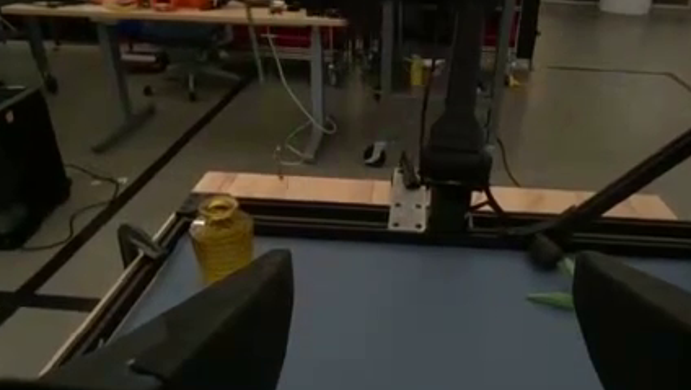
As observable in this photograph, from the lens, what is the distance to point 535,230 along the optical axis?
0.69 m

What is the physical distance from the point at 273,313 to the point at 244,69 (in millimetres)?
4274

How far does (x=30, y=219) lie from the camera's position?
233.6 cm

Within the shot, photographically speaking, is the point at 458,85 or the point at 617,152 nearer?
the point at 458,85

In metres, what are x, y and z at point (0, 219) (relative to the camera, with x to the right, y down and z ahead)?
(-1.379, 0.097, 2.242)

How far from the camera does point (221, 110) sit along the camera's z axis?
3.63 metres

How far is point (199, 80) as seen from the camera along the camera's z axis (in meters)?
4.19

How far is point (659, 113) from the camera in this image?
3.38m

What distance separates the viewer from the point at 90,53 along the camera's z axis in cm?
484.2

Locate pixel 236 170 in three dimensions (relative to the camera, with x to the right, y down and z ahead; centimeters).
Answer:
(-56.5, -13.1, 285.3)

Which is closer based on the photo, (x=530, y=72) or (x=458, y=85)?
(x=458, y=85)

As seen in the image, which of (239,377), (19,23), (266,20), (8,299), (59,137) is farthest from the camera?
(19,23)

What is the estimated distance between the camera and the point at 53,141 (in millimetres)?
2495

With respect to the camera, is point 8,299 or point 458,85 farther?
point 8,299

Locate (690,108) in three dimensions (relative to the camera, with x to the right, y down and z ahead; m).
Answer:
(2.423, -0.608, 3.475)

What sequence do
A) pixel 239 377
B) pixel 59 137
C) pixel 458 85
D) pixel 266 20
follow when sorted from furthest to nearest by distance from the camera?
1. pixel 59 137
2. pixel 266 20
3. pixel 458 85
4. pixel 239 377

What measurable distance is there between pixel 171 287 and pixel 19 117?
2.00 meters

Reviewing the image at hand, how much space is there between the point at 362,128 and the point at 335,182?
8.071 ft

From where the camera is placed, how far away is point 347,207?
2.549ft

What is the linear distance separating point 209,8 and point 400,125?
1296 mm

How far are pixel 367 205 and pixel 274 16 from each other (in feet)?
6.92

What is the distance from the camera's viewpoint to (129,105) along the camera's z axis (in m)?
3.42

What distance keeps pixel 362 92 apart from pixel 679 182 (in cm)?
219.8
